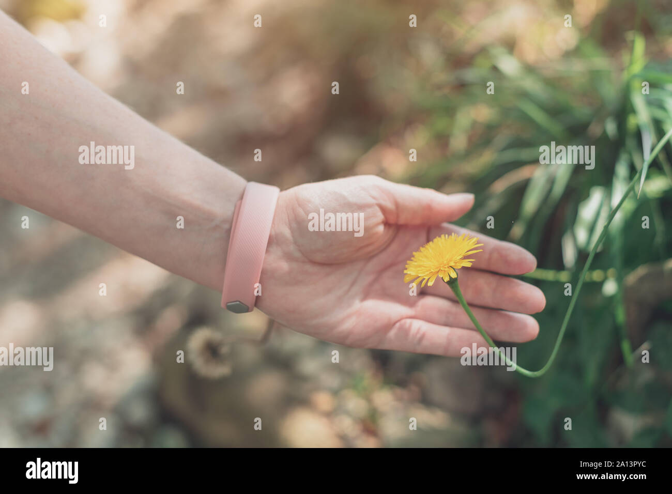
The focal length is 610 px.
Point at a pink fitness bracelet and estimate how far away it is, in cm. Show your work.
Position in the image: (247, 245)
Edge pixels: (234, 311), (261, 183)
Size in the image = sqrt((261 - 234)**2 + (311 - 183)**2) = 131 px
Physical size ~ 7.5 cm
Depth = focal length * physical size / size in the image = 610 * 7.5 / 131 = 34.9 cm
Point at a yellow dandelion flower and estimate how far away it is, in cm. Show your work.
Position in the image: (441, 259)
Edge pixels: (403, 277), (477, 239)
Size in the image = sqrt((477 - 403)**2 + (277 - 239)**2) = 83 px
Physical size ~ 4.0 cm
Depth = focal length * physical size / size in the image = 610 * 4.0 / 83 = 29.4 cm
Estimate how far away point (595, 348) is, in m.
0.383
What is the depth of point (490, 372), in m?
0.479
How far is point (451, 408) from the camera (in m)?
0.492
